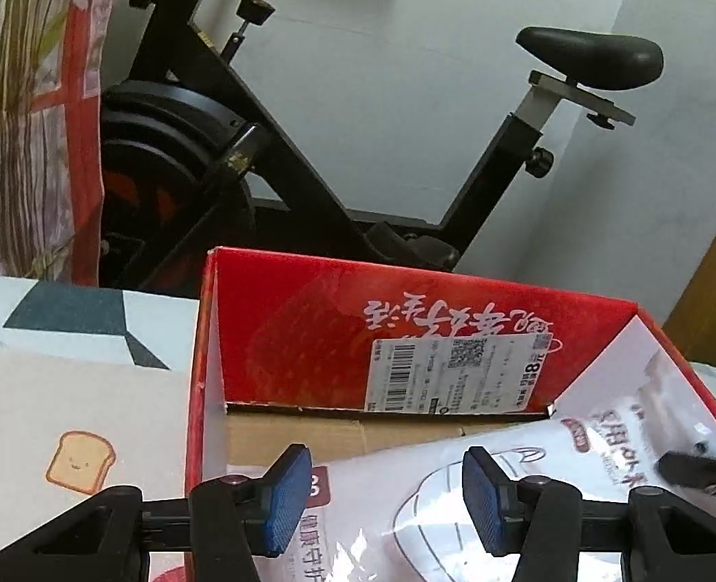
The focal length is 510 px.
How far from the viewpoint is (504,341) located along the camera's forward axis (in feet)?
1.111

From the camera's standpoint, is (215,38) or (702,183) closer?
(702,183)

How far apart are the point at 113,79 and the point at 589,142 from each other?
943 millimetres

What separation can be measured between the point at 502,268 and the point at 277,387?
106.0cm

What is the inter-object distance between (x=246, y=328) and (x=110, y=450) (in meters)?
0.121

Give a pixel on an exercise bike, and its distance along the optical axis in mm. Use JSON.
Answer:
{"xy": [258, 147], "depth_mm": 785}

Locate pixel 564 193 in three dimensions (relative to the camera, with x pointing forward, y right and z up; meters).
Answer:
(1.101, 0.470, 0.230)

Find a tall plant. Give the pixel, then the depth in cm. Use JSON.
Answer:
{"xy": [17, 112], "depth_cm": 41.9}

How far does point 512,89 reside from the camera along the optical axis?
40.51 inches

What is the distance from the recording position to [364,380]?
334 millimetres

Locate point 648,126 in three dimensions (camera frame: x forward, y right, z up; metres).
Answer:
(0.819, 0.536, 0.321)

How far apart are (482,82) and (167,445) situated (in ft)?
3.205

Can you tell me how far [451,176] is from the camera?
1128 mm

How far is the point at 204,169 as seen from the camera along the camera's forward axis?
776mm

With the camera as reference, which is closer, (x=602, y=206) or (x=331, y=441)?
(x=331, y=441)

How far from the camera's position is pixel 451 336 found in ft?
1.073

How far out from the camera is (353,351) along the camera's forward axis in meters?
0.320

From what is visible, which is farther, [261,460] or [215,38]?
[215,38]

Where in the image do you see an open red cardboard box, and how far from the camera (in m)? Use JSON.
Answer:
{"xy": [327, 312], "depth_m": 0.301}

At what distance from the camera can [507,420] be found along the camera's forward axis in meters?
0.389
